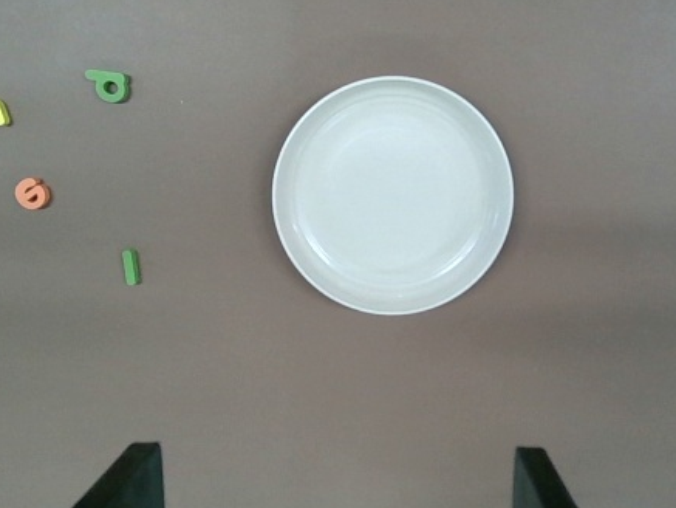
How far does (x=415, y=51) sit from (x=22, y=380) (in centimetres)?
46.9

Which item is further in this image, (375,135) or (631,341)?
(631,341)

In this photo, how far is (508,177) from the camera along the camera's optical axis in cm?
47.6

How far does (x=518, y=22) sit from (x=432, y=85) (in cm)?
9.0

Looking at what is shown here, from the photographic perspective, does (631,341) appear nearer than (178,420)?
Yes

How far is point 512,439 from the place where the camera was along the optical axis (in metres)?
0.56

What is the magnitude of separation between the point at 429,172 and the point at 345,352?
181mm

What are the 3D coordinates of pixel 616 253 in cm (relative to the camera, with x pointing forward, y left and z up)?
(50.8, -24.5, 0.1)

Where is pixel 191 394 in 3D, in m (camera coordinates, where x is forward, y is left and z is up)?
(0.575, 0.137, -0.131)

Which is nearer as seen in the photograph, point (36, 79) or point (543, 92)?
point (543, 92)

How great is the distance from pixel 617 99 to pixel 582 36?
6.0 cm

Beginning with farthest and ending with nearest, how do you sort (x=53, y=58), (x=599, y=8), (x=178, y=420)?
(x=178, y=420), (x=53, y=58), (x=599, y=8)

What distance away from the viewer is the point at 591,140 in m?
0.49

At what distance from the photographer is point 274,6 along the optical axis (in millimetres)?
480

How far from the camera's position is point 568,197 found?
49.9 cm

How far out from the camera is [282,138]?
19.96 inches

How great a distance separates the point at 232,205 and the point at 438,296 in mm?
194

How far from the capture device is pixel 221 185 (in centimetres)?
52.2

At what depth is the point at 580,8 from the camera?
0.46m

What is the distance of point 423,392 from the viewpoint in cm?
55.6

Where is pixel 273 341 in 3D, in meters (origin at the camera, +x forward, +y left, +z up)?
(0.555, 0.058, -0.080)

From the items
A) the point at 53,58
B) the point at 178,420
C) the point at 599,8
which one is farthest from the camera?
the point at 178,420

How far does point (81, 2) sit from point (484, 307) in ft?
1.39
